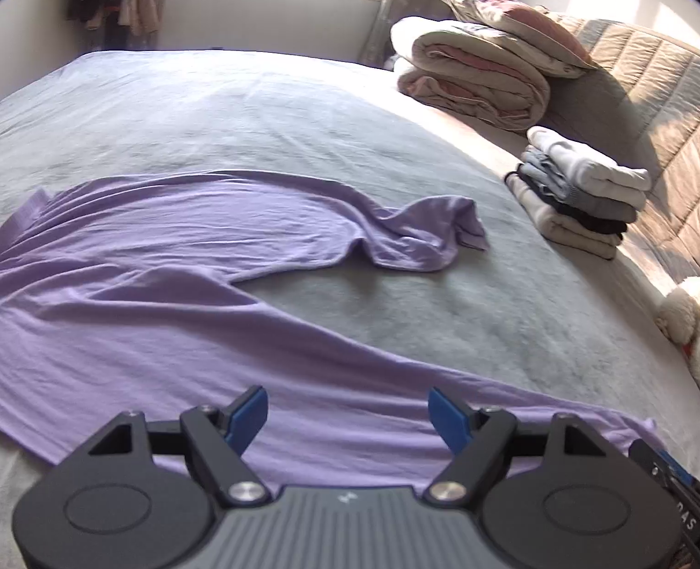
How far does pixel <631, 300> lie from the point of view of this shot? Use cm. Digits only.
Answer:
42.0
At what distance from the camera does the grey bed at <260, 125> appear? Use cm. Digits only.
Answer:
50.6
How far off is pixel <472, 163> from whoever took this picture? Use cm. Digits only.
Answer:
60.6
